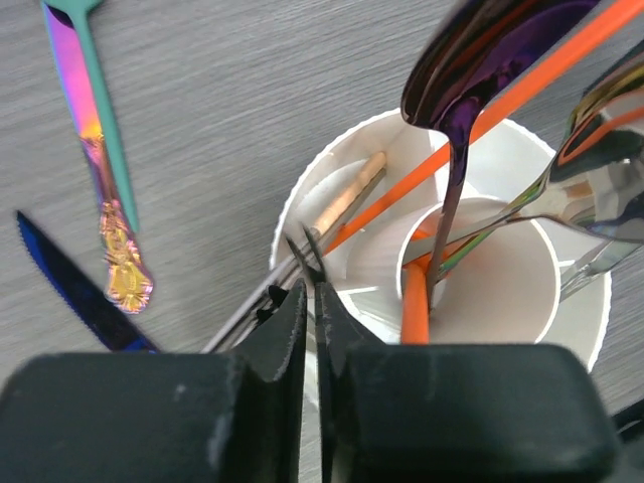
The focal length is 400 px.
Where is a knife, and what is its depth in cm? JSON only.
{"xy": [104, 319], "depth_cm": 23.1}
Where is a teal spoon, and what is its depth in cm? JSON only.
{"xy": [104, 108], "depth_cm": 23.7}
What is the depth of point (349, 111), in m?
0.260
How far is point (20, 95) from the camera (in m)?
0.234
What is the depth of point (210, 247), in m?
0.243
